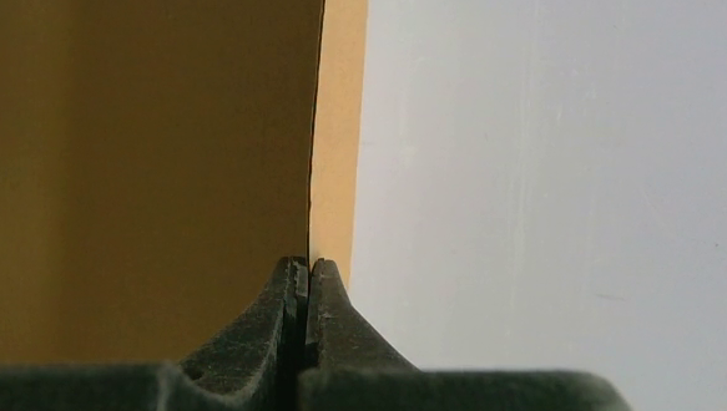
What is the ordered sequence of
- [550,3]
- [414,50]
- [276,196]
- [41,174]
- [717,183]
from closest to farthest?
[276,196] → [41,174] → [717,183] → [550,3] → [414,50]

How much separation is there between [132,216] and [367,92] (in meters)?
0.417

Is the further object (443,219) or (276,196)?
(443,219)

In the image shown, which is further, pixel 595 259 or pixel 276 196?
pixel 595 259

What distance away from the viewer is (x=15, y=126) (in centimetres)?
23.9

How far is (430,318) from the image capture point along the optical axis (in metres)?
0.599

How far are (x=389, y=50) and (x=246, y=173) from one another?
432mm

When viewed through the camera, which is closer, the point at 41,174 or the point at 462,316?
the point at 41,174

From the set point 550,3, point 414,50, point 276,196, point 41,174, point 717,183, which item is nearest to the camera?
point 276,196

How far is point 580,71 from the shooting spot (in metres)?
0.541

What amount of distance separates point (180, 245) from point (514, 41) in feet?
1.472

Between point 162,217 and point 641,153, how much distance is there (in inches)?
18.39

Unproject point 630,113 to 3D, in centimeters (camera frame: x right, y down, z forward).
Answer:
(25.4, -8.8, 53.0)

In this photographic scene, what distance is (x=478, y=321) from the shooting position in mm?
583

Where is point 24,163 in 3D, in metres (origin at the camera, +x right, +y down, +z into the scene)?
(-0.158, -0.019, 0.241)

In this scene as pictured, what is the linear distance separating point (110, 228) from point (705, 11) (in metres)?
0.538

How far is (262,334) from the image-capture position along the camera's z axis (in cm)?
8.8

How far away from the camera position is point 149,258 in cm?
22.6

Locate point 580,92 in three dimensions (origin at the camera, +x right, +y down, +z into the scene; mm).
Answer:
(212, -111, 542)

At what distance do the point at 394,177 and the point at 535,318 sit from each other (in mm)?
207

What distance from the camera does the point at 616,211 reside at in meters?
0.538

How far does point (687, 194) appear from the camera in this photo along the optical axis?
520 mm

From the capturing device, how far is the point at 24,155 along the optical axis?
0.787 ft
